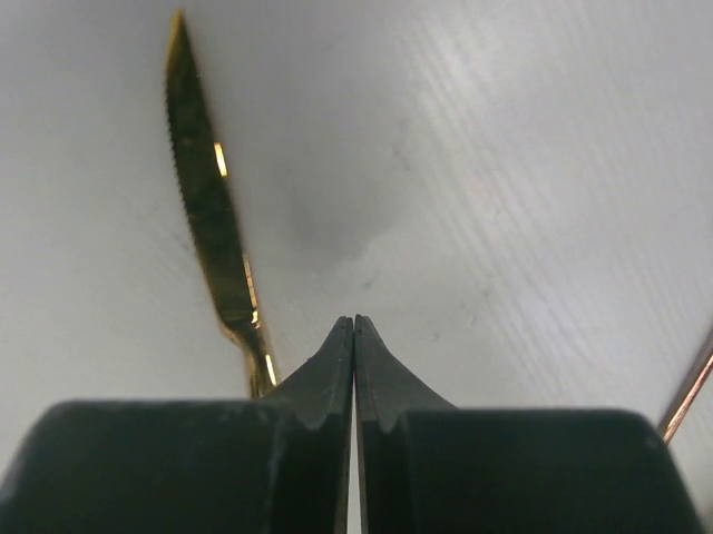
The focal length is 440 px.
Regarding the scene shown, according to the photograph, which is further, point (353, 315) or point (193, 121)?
point (353, 315)

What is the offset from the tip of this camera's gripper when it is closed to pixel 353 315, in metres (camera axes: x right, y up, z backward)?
(0.000, 0.000, -0.035)

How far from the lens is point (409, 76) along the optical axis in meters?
0.137

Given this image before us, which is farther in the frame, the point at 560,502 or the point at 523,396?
the point at 523,396

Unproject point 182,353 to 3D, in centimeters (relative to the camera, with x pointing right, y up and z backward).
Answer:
(-7.9, -3.6, -19.6)

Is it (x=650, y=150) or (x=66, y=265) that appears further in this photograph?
(x=66, y=265)

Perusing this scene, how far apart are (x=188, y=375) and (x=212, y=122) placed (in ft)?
0.388

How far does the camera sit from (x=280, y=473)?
0.032 meters

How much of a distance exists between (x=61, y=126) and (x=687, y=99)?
0.679 ft

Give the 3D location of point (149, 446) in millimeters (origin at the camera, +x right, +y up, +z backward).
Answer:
(-15, -13, -32)

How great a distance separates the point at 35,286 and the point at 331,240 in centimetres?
12.5

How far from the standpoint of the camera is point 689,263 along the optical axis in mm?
171

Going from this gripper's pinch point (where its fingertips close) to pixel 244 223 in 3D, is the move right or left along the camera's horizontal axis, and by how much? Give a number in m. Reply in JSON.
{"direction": "left", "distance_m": 0.041}

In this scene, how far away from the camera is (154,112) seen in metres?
0.142

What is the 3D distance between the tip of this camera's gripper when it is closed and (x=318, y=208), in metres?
0.045

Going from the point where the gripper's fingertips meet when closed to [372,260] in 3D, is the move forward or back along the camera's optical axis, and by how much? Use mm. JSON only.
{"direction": "forward", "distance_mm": 22}

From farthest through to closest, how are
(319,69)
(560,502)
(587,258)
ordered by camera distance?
(587,258) > (319,69) > (560,502)

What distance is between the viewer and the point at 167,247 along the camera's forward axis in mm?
168

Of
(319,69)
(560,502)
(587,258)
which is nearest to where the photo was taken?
(560,502)

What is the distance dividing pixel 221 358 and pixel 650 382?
0.661ft

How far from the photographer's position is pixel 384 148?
0.488 feet

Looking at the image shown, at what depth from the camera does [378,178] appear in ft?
0.506

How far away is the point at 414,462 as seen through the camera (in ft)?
0.107

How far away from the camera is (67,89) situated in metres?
0.139

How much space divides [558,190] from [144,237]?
0.156m

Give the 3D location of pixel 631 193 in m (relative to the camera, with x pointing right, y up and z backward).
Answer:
(0.099, 0.029, -0.156)
